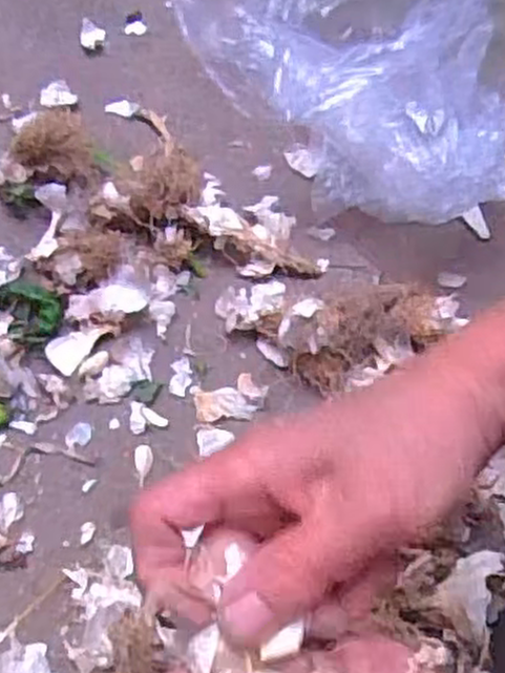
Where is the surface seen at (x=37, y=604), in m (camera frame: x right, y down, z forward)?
(-0.125, 0.155, 0.460)

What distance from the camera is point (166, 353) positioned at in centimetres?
53.8

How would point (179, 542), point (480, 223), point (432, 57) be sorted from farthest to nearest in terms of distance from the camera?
1. point (480, 223)
2. point (432, 57)
3. point (179, 542)

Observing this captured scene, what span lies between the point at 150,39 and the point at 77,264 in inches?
9.04

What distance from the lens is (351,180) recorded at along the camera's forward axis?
0.573 metres

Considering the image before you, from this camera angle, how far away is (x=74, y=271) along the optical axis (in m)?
0.533

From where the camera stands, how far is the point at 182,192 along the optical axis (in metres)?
0.536

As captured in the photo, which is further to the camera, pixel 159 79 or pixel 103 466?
pixel 159 79

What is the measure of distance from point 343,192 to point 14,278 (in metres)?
0.238

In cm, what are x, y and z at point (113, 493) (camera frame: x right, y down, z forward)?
(-8.6, 9.7, 49.5)

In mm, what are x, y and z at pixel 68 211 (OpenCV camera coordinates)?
(-131, -89, 563)

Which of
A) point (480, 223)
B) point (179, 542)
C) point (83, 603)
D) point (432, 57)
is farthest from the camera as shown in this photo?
point (480, 223)

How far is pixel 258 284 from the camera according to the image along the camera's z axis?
564mm

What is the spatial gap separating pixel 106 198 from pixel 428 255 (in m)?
0.235

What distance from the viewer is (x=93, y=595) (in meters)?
0.455

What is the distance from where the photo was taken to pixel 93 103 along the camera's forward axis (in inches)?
23.94

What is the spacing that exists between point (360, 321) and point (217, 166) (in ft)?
0.566

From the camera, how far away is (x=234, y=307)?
552mm

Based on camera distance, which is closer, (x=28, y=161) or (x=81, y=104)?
(x=28, y=161)

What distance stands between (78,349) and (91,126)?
0.181 meters

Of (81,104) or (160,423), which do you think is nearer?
(160,423)

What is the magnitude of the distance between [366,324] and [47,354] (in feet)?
0.683

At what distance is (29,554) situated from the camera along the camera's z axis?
472 millimetres
